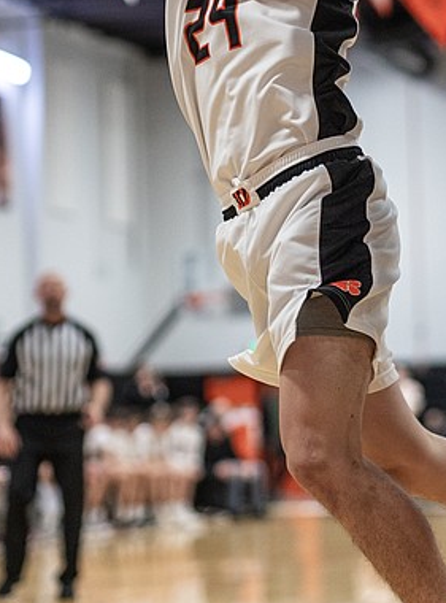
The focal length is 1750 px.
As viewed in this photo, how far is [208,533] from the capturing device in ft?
58.3

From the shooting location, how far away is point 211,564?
44.5 ft

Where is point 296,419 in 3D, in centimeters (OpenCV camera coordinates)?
(14, 23, 342)

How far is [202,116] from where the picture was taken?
3765 mm

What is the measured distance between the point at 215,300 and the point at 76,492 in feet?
56.6

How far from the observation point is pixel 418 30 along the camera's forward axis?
87.2ft

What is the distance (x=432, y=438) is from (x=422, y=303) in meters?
24.0

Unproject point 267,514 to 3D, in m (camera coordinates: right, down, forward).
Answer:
(0.53, 2.53, 21.08)

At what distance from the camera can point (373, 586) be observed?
10.7m

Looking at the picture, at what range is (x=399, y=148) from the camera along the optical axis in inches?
1087

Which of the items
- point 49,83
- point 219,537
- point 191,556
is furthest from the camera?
point 49,83

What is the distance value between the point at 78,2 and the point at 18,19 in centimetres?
93

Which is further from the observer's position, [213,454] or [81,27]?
[81,27]

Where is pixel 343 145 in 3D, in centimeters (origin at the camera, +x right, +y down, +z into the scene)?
(25, -33, 364)

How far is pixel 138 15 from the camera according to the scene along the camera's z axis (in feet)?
84.3

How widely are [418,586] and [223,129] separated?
1.02 m

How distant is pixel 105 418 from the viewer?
68.4ft

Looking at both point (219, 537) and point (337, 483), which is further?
point (219, 537)

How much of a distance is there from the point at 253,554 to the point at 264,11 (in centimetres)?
1117

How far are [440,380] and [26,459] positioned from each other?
15849 millimetres

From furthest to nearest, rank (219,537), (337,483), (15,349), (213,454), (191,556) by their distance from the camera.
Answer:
(213,454)
(219,537)
(191,556)
(15,349)
(337,483)

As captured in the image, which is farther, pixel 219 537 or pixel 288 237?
pixel 219 537

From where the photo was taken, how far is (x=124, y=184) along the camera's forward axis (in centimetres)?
2763
